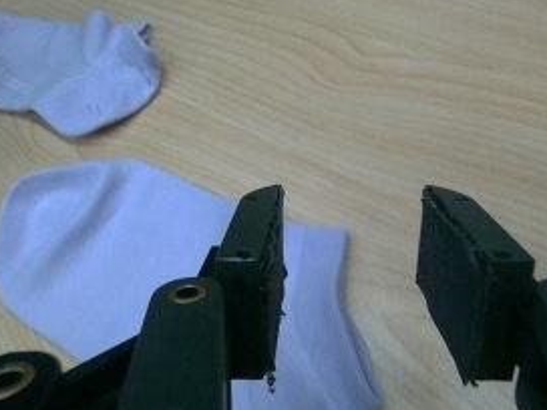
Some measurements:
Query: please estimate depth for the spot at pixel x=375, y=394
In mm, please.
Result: 133 millimeters
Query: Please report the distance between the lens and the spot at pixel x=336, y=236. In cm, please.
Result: 17 centimeters
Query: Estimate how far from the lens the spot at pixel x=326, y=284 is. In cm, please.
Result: 16 centimeters
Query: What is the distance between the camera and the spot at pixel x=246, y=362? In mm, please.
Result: 78 millimeters
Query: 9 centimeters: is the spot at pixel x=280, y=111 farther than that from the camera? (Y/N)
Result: Y
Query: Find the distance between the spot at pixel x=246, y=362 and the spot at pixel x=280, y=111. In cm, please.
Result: 16 centimeters
